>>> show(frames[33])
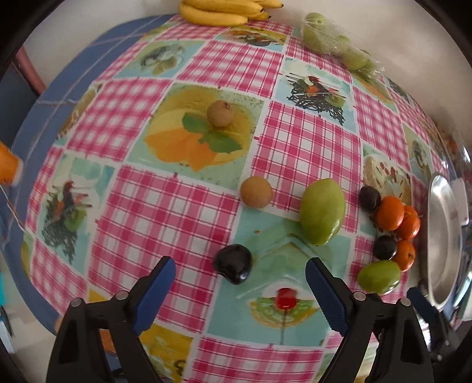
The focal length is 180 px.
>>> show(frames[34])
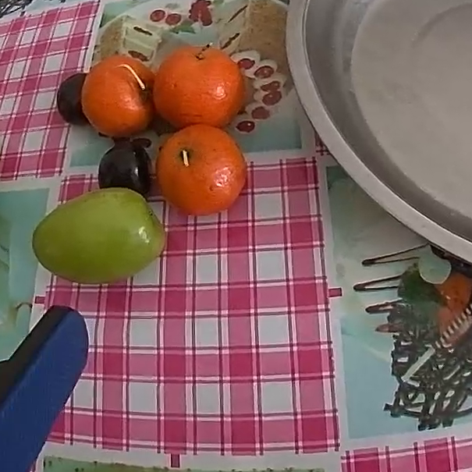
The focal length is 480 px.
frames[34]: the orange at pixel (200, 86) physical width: 3.9cm.
